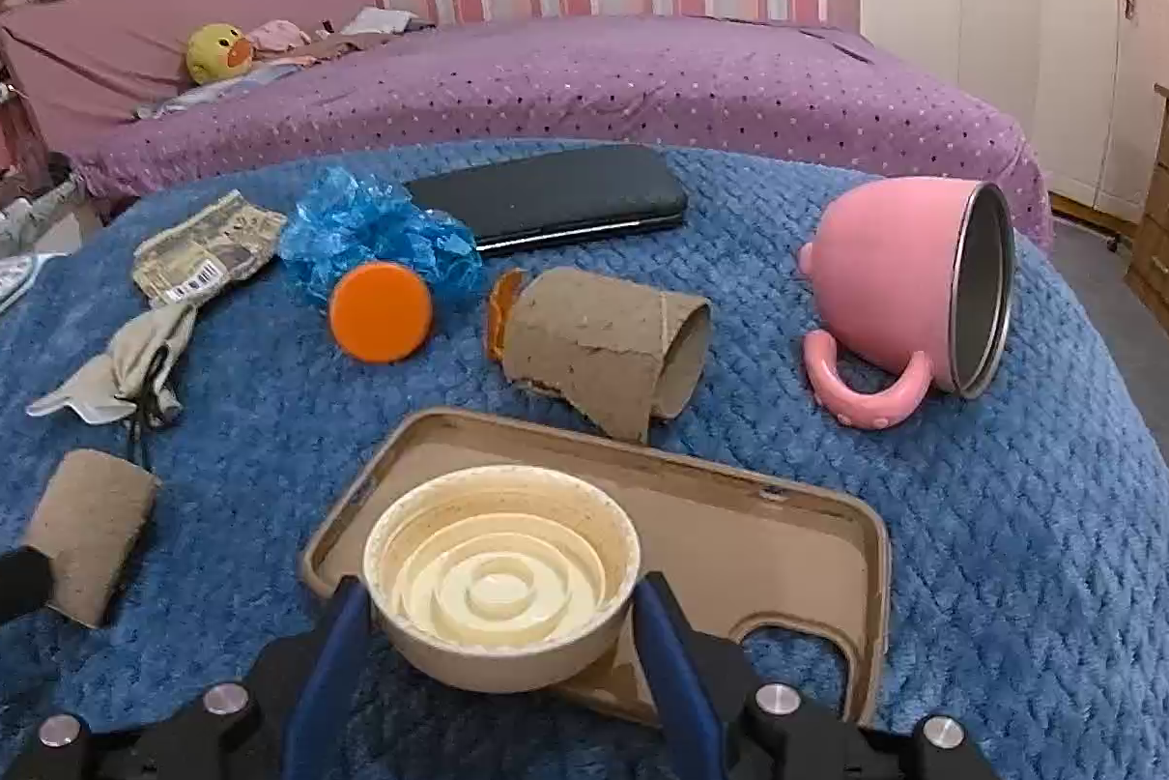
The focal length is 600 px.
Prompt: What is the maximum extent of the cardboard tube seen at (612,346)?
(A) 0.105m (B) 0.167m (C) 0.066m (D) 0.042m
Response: C

